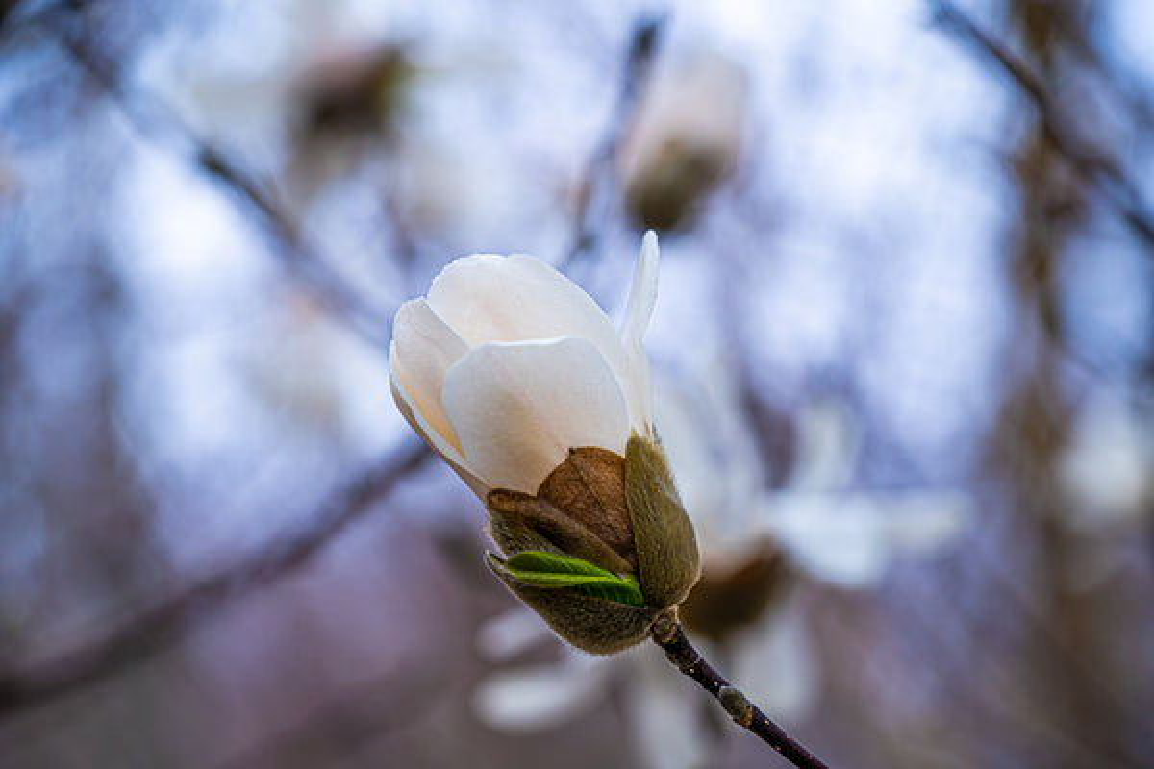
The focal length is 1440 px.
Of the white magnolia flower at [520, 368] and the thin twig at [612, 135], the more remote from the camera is the thin twig.
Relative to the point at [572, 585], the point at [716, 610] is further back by six inches.
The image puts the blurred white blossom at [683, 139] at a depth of fifteen inches.
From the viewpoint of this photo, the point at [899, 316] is nineteen inches away.
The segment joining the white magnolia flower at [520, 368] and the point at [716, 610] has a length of seven inches.
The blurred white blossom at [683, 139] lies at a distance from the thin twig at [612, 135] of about five inches.
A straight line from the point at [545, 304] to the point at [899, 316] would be thirteen inches long.
